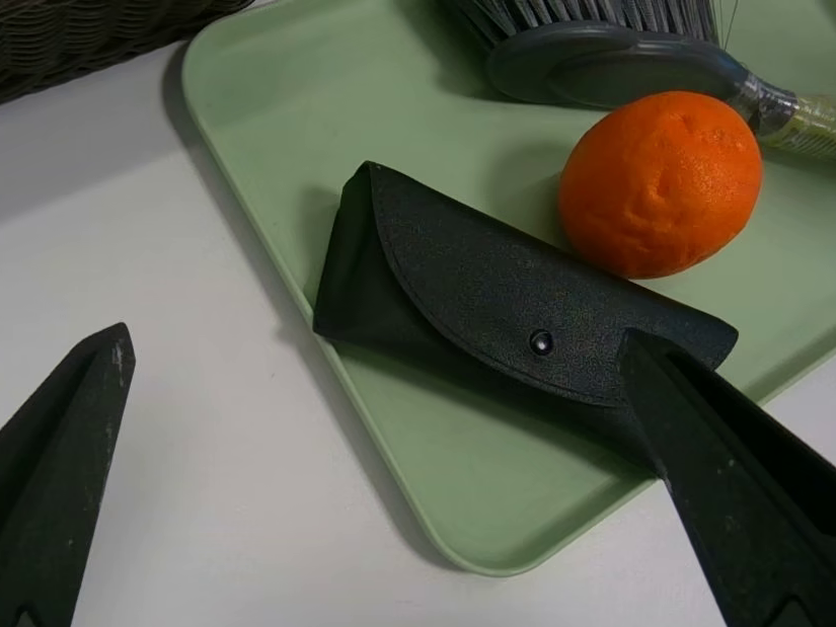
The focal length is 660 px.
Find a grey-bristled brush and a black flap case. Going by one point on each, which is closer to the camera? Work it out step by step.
Grey-bristled brush: pixel (591, 55), depth ≈ 28.8 cm
Black flap case: pixel (490, 294), depth ≈ 24.9 cm
Depths: 24.9 < 28.8
Answer: black flap case
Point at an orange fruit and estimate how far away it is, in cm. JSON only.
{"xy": [658, 183], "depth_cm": 24.6}
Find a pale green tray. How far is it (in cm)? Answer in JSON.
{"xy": [490, 487], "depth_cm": 27.3}
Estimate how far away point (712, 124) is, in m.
0.248
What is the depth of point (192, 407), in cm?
26.0
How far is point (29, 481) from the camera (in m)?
0.085
